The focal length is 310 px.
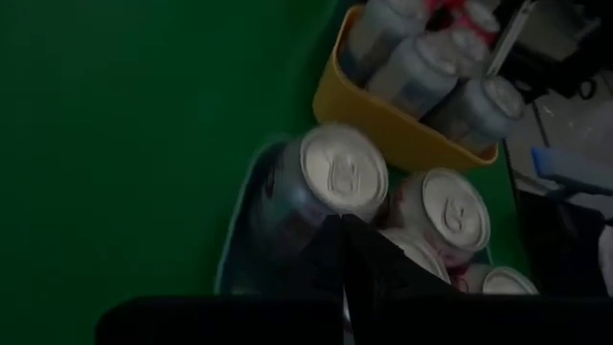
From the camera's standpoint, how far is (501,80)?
300 mm

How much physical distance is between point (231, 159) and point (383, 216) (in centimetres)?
14.8

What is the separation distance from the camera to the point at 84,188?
8.81 inches

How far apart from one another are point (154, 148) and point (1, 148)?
97mm

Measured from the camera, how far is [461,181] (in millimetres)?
222

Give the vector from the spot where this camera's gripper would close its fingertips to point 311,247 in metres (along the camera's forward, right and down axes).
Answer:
(-0.032, -0.009, -0.001)

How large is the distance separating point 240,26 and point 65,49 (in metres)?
0.18

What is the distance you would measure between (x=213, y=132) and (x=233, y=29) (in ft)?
0.52

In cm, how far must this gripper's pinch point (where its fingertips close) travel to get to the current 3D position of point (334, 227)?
1.8

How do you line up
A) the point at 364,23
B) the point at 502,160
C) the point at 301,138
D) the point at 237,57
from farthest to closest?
1. the point at 502,160
2. the point at 237,57
3. the point at 364,23
4. the point at 301,138

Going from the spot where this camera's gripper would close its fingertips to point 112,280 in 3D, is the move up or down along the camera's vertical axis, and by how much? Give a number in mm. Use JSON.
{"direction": "down", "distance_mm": 51}

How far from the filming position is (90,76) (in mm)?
268

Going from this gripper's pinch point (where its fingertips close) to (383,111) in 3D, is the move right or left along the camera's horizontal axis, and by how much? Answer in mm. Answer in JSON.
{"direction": "right", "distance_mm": 60}

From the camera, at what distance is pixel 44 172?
219mm

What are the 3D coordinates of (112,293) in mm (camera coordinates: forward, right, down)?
(201, -129, 77)

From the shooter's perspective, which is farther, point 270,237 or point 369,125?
point 369,125

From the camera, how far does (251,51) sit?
36.4cm

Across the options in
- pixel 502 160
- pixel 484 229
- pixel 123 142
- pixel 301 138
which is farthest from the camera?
pixel 502 160

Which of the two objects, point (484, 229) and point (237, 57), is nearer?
point (484, 229)

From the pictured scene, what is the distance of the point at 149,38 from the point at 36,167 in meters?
0.17

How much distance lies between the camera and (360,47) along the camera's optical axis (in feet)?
1.03

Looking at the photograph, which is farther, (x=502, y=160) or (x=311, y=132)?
(x=502, y=160)

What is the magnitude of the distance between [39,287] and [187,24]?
0.28 meters

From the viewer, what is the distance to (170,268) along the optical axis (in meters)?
0.22

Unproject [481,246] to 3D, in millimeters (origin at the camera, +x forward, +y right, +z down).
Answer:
(206, 115, 47)

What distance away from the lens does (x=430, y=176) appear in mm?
214

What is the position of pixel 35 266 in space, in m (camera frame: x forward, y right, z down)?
(0.192, -0.171, 0.057)
